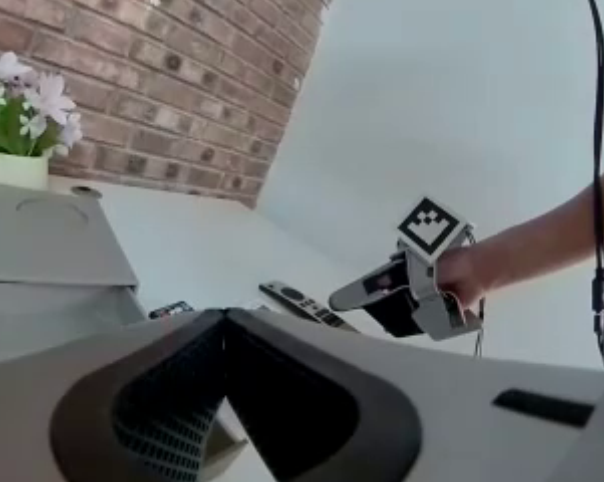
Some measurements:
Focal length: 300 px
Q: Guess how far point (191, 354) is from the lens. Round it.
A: 9 centimetres or so.
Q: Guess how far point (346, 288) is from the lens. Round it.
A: 40 centimetres or so.
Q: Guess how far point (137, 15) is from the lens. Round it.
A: 40 centimetres or so.
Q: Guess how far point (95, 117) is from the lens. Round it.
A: 45 centimetres or so.
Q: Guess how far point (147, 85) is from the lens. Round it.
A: 50 centimetres or so.
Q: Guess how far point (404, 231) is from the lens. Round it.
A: 37 centimetres or so.
